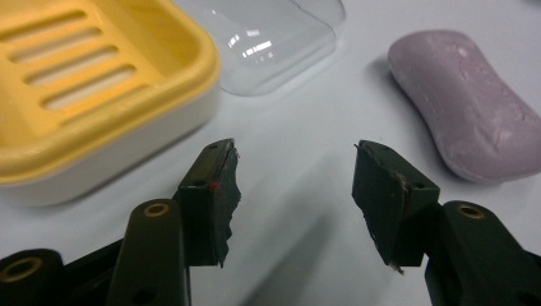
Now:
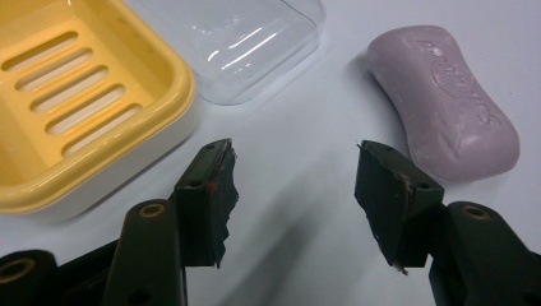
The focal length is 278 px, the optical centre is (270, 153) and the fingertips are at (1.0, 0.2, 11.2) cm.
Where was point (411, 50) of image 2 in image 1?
[437, 49]
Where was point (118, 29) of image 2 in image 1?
[135, 8]
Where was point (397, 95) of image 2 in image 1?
[423, 93]
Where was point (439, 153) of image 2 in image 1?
[477, 148]
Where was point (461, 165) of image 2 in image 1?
[501, 159]
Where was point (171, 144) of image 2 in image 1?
[187, 127]
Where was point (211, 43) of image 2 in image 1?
[232, 28]
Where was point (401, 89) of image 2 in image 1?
[428, 87]
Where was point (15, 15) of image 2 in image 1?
out of view
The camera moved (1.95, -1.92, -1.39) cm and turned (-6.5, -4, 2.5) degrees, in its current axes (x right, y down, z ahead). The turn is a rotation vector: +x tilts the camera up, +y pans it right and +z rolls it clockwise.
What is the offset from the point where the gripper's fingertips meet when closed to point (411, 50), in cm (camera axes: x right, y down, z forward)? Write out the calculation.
Match in image 1: (437, 49)
Lens distortion: small
With the camera's turn undone = (437, 49) rotated by (6.5, 4, -2.5) degrees = (469, -3)
Shift in x = 469 - 411 = 58 px
Pixels from centre = 469 - 270 = 199 px
Depth = (focal length * move right - pixels from centre * move ahead) / shift = (278 * 1.95 - 199 * (-1.39)) / 58 = (542.1 - (-276.61)) / 58 = 818.71 / 58 = 14.1 cm
Right of the camera = (x - centre x) * depth / focal length = (411 - 270) * 14.1 / 278 = 7.2 cm
Down from the camera = (y - centre y) * depth / focal length = (50 - 153) * 14.1 / 278 = -5.2 cm
From the fingertips = (right, down, depth) - fingertips = (7.2, -5.2, 14.1) - (1.0, 0.2, 11.2) = (6.2, -5.4, 2.9) cm
Between the fingers? no
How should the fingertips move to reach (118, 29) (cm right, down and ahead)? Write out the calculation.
Match in image 1: (135, 8)
Lens distortion: small
With the camera's turn undone = (135, 8) rotated by (6.5, 4, -2.5) degrees = (143, -23)
Shift in y = -23 - 29 = -52 px
Pixels from centre = -23 - 153 = -176 px
Depth = (focal length * move down - pixels from centre * move ahead) / shift = (278 * (-1.92) - (-176) * (-1.39)) / (-52) = (-533.76 - 244.64) / (-52) = -778.4 / (-52) = 15.0 cm
Right of the camera = (x - centre x) * depth / focal length = (118 - 270) * 15.0 / 278 = -8.2 cm
Down from the camera = (y - centre y) * depth / focal length = (29 - 153) * 15.0 / 278 = -6.7 cm
From the fingertips = (right, down, depth) - fingertips = (-8.2, -6.7, 15.0) - (1.0, 0.2, 11.2) = (-9.2, -6.9, 3.8) cm
Between the fingers? no
